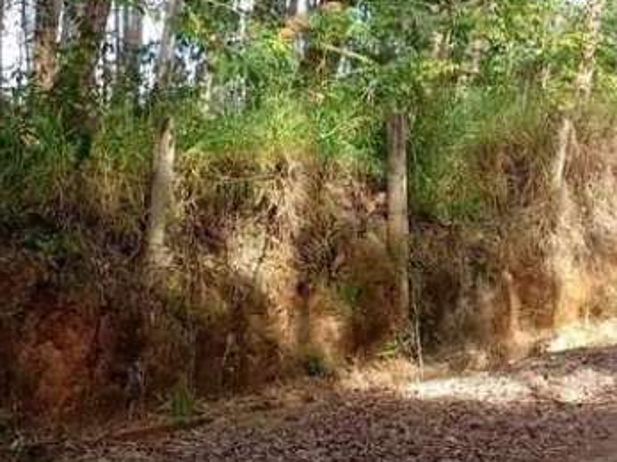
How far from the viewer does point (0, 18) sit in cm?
845

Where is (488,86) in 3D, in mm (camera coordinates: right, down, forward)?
(1755, -1416, 10361)

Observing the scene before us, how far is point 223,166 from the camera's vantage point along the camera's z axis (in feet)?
26.5

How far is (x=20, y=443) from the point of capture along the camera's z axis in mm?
6276

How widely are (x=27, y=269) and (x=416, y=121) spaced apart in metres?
4.03

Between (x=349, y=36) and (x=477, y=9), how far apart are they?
1324 millimetres

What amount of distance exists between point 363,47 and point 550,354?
3.02 m

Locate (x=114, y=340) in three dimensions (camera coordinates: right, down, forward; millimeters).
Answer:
(-1244, 702, 6999)

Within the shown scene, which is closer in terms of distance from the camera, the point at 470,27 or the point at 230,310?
the point at 230,310

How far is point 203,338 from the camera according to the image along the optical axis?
7472 mm

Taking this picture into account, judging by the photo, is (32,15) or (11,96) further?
(32,15)

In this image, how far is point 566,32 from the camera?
10.4 metres

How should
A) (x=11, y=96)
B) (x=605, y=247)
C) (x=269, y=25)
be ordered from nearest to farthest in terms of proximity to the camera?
1. (x=11, y=96)
2. (x=269, y=25)
3. (x=605, y=247)

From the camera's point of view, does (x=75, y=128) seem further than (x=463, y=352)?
No

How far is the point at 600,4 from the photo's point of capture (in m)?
10.6

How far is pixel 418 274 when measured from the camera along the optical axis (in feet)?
29.6

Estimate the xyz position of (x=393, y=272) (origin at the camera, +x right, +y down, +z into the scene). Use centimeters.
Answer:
(70, 34, 872)

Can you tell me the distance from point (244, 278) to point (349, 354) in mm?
1177

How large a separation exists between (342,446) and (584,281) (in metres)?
5.17

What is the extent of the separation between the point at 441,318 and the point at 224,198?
2.30 meters

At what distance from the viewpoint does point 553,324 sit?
32.6ft

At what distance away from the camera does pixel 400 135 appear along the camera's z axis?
8.96 metres

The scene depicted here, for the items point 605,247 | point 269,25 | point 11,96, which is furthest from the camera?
point 605,247
